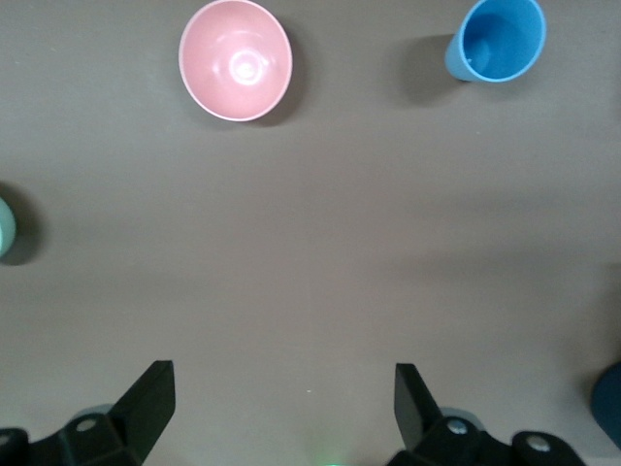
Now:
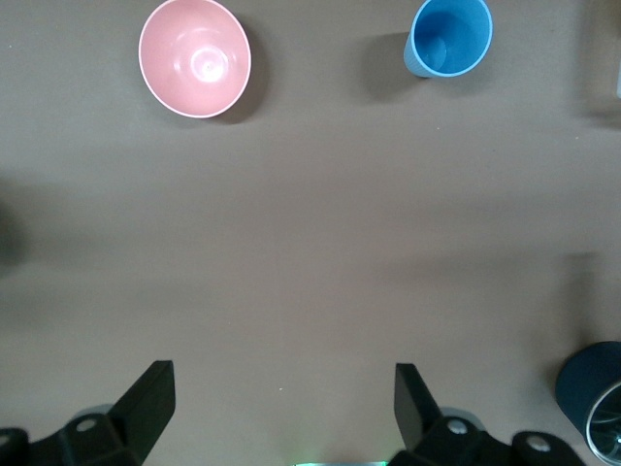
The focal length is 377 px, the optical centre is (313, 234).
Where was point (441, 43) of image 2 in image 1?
[485, 45]
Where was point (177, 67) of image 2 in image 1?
[215, 69]
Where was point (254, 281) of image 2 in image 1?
[286, 283]
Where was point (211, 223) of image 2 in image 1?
[244, 225]
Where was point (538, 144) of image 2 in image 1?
[582, 150]
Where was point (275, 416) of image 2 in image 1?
[302, 418]
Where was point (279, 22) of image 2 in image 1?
[319, 24]
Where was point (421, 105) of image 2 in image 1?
[461, 109]
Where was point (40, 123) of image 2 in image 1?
[80, 124]
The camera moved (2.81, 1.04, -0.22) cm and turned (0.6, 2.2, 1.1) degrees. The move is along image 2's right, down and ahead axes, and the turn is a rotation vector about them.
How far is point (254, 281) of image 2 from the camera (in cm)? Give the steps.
Match in image 1: (286, 283)
Lens distortion: small
Corrected for the turn = (286, 283) rotated by (-0.6, -2.2, -1.1) degrees = (272, 288)
Shift in x = 272 − 254 = 18 px
Pixels from centre = 272 − 313 = -41 px
Depth = (focal length × move right − pixels from centre × move ahead) / shift = (377 × 2.81 − (-41) × (-0.22)) / 18 = (1059.37 − 9.02) / 18 = 1050.35 / 18 = 58.4 cm
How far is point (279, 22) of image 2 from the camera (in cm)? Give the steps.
Match in image 1: (319, 24)
Lens distortion: small
Corrected for the turn = (319, 24) rotated by (-0.6, -2.2, -1.1) degrees = (301, 29)
Shift in x = 301 − 279 = 22 px
Pixels from centre = 301 − 313 = -12 px
Depth = (focal length × move right − pixels from centre × move ahead) / shift = (377 × 2.81 − (-12) × (-0.22)) / 22 = (1059.37 − 2.64) / 22 = 1056.73 / 22 = 48.0 cm
